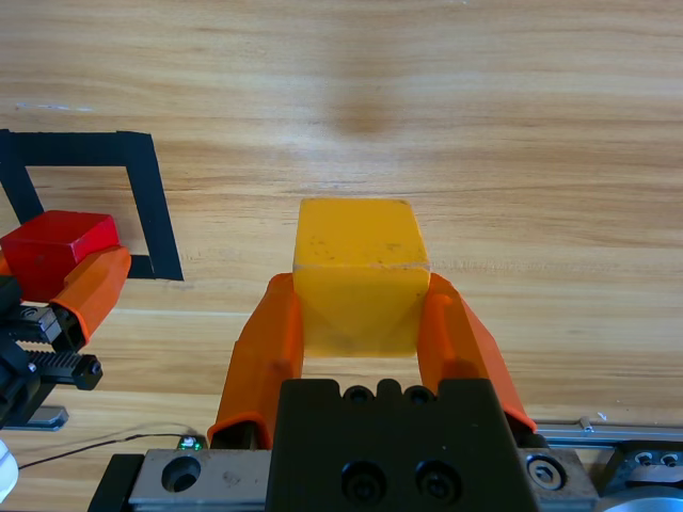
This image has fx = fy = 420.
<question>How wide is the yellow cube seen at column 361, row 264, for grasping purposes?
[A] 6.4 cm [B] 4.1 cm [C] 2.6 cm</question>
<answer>[B] 4.1 cm</answer>
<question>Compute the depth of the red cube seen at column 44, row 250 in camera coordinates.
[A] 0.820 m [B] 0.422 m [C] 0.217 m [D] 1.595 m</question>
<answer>[C] 0.217 m</answer>
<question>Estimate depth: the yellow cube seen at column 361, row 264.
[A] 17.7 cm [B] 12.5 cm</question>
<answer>[B] 12.5 cm</answer>
